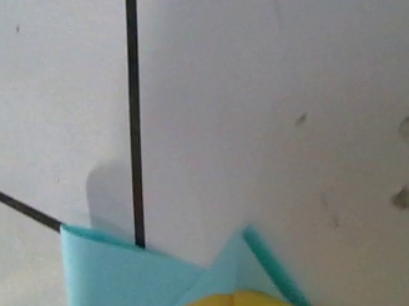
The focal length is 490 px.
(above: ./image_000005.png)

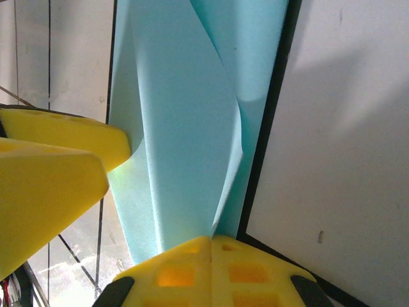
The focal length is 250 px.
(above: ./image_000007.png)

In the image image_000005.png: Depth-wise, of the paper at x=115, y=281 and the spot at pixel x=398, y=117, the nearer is the spot at pixel x=398, y=117.
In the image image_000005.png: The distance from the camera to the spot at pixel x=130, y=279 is 11.9 cm.
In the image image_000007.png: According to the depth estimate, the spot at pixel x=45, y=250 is 25.8 cm from the camera.
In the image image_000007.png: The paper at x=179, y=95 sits 9.8 cm from the camera.
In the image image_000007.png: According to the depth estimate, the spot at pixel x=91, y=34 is 15.0 cm from the camera.
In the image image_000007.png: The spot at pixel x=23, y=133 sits 12.0 cm from the camera.
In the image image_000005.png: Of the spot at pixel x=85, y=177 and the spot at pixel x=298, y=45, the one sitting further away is the spot at pixel x=85, y=177.
